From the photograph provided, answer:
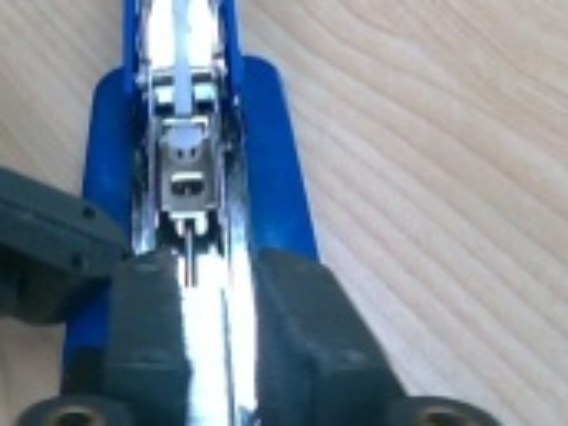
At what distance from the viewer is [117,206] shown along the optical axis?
162 mm

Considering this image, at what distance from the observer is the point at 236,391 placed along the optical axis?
0.347ft

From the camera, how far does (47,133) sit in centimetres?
18.6

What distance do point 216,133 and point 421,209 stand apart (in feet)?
0.185

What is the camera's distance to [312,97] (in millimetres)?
197

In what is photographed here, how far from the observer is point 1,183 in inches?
4.89

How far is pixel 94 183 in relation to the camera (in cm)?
16.6

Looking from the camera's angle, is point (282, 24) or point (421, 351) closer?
point (421, 351)

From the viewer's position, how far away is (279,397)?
8.0cm

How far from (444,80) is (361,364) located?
0.141 meters

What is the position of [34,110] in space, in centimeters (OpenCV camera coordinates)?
(-6.8, -2.8, 19.0)

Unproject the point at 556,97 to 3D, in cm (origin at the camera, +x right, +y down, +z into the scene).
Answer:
(6.8, -2.9, 19.9)

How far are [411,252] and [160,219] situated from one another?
64 millimetres

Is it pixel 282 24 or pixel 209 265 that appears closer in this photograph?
pixel 209 265

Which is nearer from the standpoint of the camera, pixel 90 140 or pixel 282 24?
pixel 90 140

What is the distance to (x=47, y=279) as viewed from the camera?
12.6 centimetres

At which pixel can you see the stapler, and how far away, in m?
(189, 127), 0.148 m
